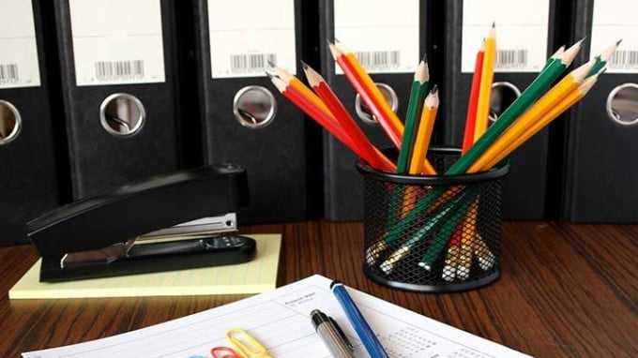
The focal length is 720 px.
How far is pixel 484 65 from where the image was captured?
0.57 m

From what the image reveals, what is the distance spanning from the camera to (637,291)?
1.79 ft

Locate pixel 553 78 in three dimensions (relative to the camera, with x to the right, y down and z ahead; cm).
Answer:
(17, -7, 51)

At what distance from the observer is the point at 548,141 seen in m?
0.69

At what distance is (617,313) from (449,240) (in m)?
0.13

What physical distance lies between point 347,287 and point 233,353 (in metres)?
0.13

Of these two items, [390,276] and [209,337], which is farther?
[390,276]

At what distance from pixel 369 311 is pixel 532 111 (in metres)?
0.19

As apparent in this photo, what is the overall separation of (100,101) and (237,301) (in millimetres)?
237

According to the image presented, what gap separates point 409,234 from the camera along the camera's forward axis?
541 millimetres

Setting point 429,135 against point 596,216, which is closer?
point 429,135

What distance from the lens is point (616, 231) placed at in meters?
0.68

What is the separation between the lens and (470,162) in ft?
1.76

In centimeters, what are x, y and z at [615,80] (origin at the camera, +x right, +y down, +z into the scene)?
(27, -9, 65)

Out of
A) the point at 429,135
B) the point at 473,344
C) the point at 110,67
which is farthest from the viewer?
the point at 110,67

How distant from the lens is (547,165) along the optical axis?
0.70 meters

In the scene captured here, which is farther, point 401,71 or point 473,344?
point 401,71

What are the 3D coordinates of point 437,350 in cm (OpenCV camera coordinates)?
(7, 10, 44)

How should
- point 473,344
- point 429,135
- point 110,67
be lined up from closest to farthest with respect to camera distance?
point 473,344 < point 429,135 < point 110,67

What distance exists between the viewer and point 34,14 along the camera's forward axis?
0.63 metres

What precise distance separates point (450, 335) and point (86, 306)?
26 centimetres

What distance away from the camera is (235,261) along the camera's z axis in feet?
1.95

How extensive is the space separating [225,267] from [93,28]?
24cm
